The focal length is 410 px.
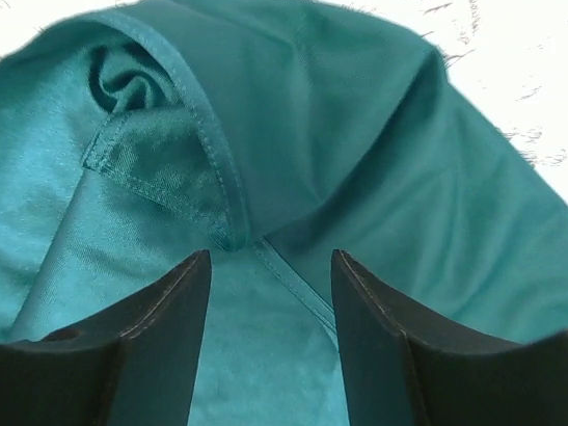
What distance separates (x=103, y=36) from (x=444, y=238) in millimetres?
181

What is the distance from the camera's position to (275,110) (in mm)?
157

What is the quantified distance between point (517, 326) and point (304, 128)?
14.9 cm

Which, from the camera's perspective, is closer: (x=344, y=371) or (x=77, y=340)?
(x=77, y=340)

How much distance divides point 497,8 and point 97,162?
0.191m

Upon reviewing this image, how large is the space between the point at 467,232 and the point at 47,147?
0.206 metres

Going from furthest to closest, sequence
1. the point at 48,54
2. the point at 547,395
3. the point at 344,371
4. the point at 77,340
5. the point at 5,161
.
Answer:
the point at 5,161 → the point at 48,54 → the point at 344,371 → the point at 77,340 → the point at 547,395

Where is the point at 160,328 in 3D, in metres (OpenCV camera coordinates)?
(-0.026, 0.024, 0.085)

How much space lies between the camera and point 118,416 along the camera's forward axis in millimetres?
64

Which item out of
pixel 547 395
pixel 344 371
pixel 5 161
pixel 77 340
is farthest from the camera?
pixel 5 161

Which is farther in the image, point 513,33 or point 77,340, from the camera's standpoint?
point 513,33

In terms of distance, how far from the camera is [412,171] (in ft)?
0.627

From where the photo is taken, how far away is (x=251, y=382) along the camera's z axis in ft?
0.697

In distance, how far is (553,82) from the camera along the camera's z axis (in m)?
0.189

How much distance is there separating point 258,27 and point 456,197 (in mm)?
120

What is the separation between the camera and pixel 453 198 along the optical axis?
0.646 ft

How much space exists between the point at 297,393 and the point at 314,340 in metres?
0.031

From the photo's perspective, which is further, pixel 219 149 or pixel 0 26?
pixel 0 26

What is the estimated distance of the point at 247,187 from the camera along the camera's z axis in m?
0.144

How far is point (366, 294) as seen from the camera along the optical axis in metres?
0.102

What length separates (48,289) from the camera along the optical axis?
0.200m

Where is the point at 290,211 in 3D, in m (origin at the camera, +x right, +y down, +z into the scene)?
(0.002, -0.001, 0.169)

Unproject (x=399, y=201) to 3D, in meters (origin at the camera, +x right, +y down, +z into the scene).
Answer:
(0.054, -0.006, 0.195)
